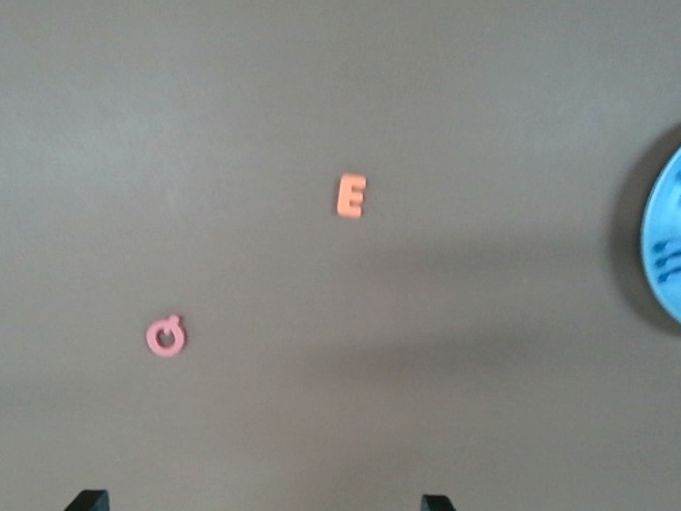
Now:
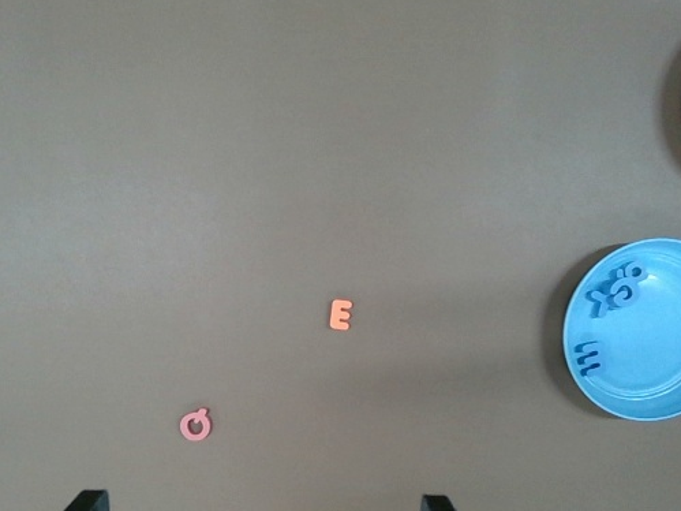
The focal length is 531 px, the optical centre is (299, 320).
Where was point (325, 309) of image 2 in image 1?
[332, 189]
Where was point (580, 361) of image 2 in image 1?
[660, 264]
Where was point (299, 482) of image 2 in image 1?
[295, 409]
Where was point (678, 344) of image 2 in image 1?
out of view
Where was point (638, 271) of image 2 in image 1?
out of view
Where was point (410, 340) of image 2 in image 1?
[440, 232]
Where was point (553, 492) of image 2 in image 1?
[607, 427]
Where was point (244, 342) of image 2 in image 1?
[227, 231]
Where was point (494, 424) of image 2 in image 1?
[541, 342]
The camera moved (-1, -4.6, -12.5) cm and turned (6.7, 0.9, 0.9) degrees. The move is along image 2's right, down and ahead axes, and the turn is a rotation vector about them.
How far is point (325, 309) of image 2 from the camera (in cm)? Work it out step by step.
Match in image 1: (332, 189)
Lens distortion: small
Corrected for the turn = (332, 189) rotated by (-6.7, -0.9, -0.9) degrees = (321, 253)
Shift in y = 253 - 309 = -56 px
Pixels from centre = 253 - 320 = -67 px
Depth = (focal length × move down - pixels from centre × move ahead) / shift = (531 × (-4.6) - (-67) × (-12.5)) / (-56) = (-2442.6 - 837.5) / (-56) = -3280.1 / (-56) = 58.6 cm
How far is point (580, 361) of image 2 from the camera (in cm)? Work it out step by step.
Match in image 1: (660, 264)
Lens distortion: small
Corrected for the turn = (660, 264) rotated by (-6.7, -0.9, -0.9) degrees = (645, 321)
Shift in x = 645 - 580 = 65 px
Pixels from centre = 645 - 299 = 346 px
Depth = (focal length × move right - pixels from centre × move ahead) / shift = (531 × (-1) - 346 × (-12.5)) / 65 = (-531 - (-4325)) / 65 = 3794 / 65 = 58.4 cm
